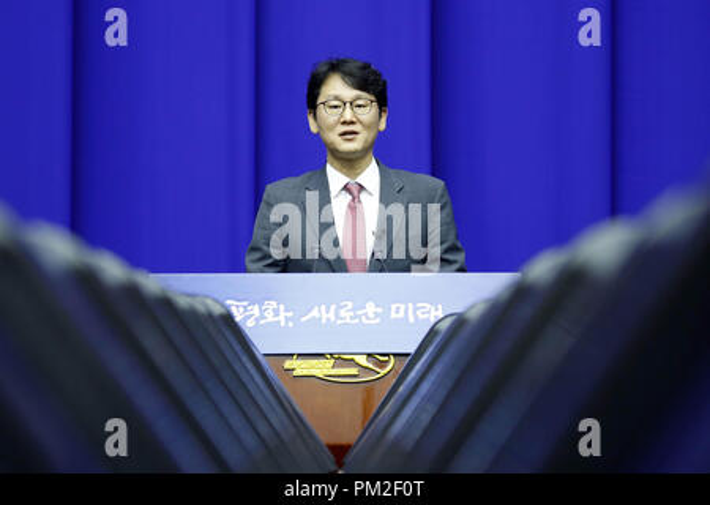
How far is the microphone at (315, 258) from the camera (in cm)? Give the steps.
Edge pixels: (315, 244), (317, 273)
True size across the view ≈ 6.4 cm
Apparent size = √((317 − 315)² + (273 − 244)²) = 29 px
Focal length ≈ 3480 px
Depth = focal length × true size ÷ apparent size = 3480 × 6.4 ÷ 29 = 768.0 cm
